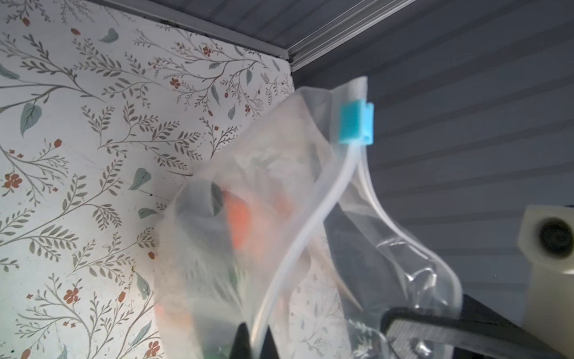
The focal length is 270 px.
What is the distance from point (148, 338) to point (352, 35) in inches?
24.63

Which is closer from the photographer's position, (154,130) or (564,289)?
(564,289)

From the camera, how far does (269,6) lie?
19.21 inches

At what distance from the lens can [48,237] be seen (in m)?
0.231

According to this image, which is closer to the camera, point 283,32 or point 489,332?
point 489,332

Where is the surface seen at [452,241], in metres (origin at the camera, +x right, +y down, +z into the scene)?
(0.297, 0.106, 0.542)

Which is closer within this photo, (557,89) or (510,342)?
(510,342)

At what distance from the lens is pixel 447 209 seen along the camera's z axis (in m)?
0.541

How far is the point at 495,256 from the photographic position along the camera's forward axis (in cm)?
50.9

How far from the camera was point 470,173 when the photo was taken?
0.516m

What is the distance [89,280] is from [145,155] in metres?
0.144

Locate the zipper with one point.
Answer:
(301, 241)

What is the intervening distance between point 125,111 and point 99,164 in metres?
0.071

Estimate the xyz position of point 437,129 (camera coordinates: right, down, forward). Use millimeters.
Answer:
(267, -85, 537)

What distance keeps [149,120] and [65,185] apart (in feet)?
0.403

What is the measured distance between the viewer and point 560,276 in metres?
0.179

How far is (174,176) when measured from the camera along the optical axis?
348mm

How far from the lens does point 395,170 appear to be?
586 millimetres
